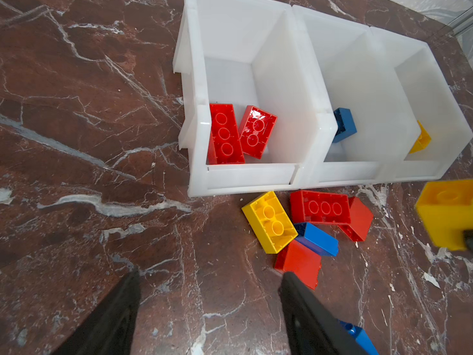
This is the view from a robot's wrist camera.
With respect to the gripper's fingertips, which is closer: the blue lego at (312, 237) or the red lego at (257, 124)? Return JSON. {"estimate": "blue lego"}
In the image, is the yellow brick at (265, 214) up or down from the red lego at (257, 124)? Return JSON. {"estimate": "down"}
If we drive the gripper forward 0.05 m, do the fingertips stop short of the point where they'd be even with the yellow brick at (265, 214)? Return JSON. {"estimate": true}
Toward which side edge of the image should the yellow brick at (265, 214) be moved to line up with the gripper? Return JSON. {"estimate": "left"}
